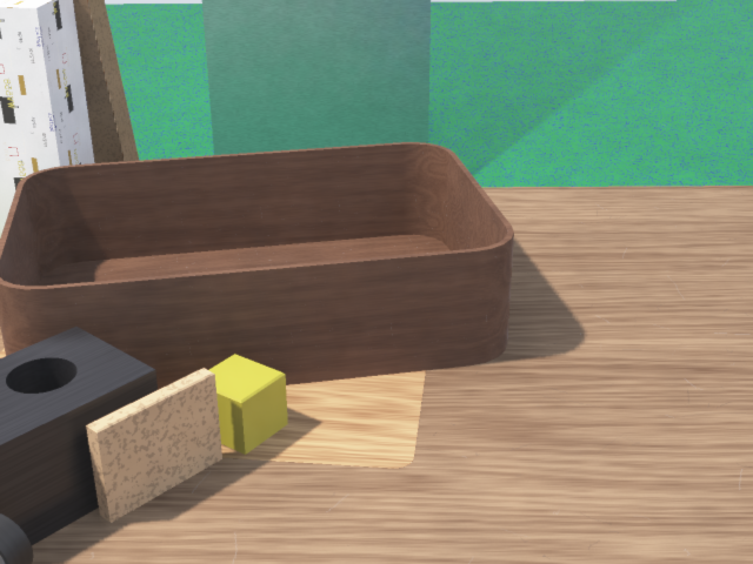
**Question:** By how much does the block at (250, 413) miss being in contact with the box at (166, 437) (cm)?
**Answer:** 0.8 centimetres.

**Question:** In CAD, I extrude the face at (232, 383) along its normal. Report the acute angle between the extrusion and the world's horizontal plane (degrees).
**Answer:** 90°.

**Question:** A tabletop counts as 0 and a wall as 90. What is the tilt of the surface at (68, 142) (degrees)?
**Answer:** 90°.

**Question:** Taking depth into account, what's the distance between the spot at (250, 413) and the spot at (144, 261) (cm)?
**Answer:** 24.3 centimetres.

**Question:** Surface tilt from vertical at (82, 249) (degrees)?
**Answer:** 0°.

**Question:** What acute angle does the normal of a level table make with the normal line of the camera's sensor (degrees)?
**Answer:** 64°.

